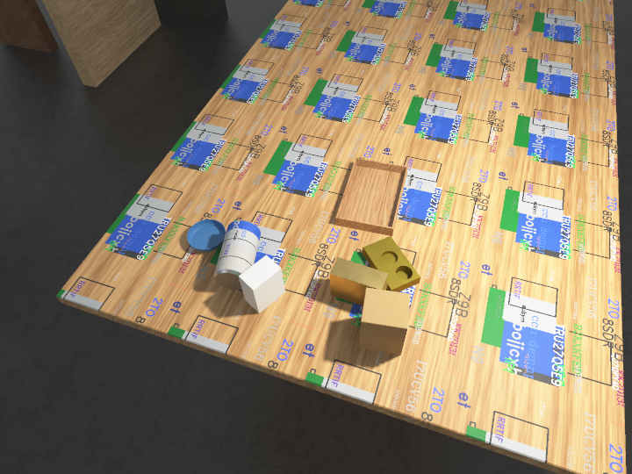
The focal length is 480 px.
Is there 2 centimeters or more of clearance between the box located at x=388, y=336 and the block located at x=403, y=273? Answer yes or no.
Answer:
yes
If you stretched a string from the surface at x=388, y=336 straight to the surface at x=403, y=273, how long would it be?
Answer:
roughly 17 centimeters
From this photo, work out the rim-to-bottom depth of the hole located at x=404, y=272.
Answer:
roughly 2 centimeters
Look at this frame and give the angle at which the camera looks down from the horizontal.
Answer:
roughly 52 deg
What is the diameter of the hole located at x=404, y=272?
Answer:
roughly 3 centimeters
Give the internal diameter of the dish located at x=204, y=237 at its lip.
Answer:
roughly 7 centimeters
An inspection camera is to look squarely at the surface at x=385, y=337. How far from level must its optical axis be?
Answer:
roughly 0 deg
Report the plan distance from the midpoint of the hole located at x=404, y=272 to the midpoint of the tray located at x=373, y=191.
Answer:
roughly 21 centimeters
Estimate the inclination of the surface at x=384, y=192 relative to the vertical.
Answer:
roughly 90 deg
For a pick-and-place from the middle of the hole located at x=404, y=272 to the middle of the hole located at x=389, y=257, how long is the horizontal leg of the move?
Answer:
roughly 4 centimeters
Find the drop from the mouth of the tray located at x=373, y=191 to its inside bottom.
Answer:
roughly 2 centimeters
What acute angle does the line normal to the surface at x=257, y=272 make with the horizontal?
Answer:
roughly 90 deg
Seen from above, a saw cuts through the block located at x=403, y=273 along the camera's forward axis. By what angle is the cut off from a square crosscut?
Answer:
roughly 65 deg
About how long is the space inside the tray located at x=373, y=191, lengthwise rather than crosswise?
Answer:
roughly 17 centimeters
